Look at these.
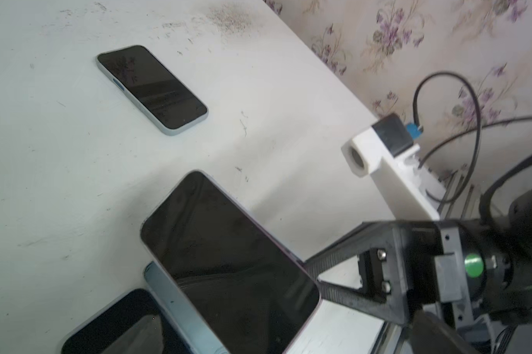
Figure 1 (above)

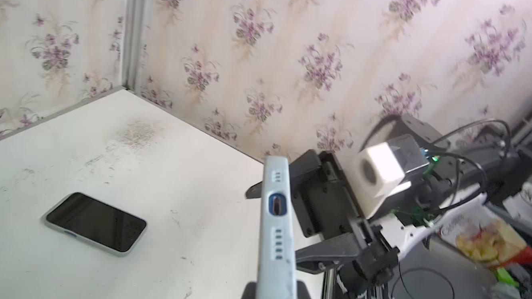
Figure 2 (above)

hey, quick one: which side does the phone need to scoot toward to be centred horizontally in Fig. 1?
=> Right
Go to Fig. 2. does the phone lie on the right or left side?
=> Left
